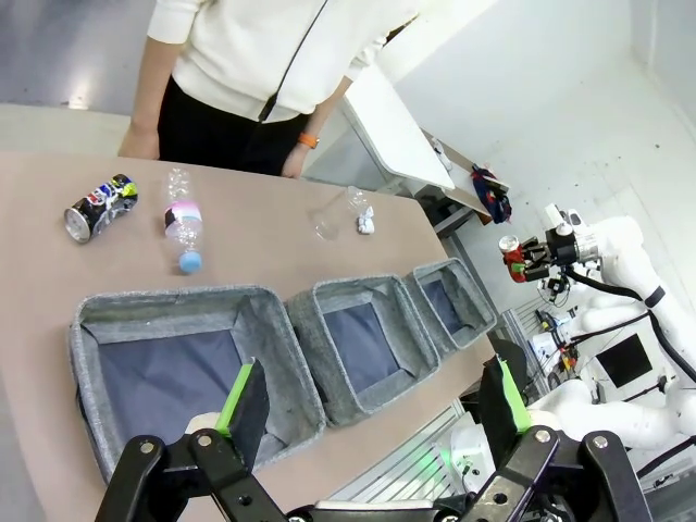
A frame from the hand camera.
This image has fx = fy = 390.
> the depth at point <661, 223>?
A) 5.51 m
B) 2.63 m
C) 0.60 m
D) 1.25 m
B) 2.63 m
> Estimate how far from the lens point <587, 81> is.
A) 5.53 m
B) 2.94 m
B) 2.94 m
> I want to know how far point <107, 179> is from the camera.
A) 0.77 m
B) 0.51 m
B) 0.51 m
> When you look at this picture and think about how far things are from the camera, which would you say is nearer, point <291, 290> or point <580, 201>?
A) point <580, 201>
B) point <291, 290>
B) point <291, 290>
